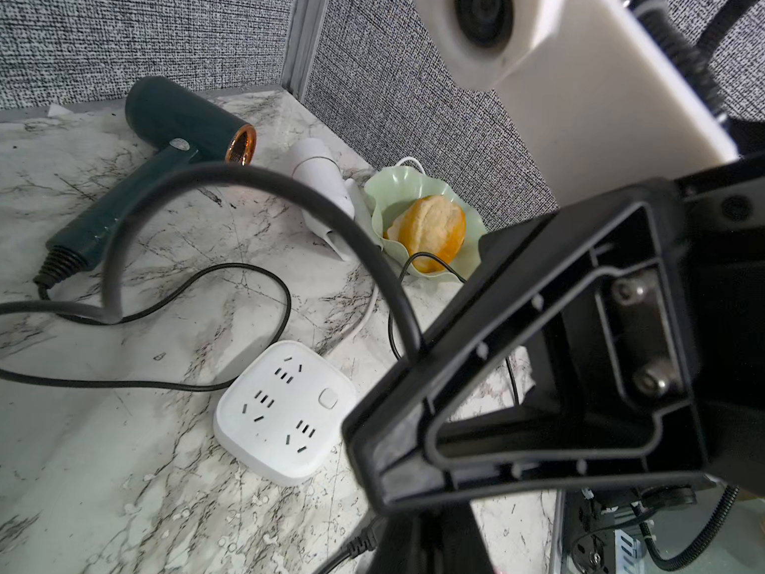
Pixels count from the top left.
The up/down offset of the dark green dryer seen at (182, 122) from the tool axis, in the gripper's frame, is 74 millimeters up.
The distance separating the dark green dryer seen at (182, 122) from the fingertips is 431 millimeters.
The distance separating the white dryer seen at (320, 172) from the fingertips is 397 millimeters.
